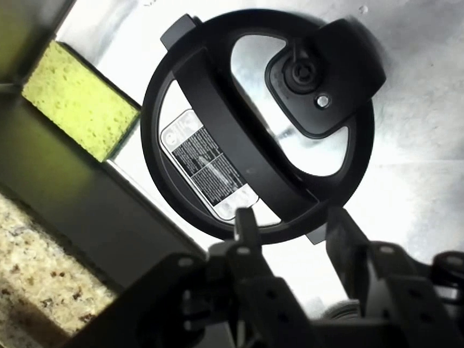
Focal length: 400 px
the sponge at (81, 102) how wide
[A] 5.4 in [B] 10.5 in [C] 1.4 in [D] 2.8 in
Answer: D
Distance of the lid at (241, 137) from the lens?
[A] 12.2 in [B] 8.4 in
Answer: A
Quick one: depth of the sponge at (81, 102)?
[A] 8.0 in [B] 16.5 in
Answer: B
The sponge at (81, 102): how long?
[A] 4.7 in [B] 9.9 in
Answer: A
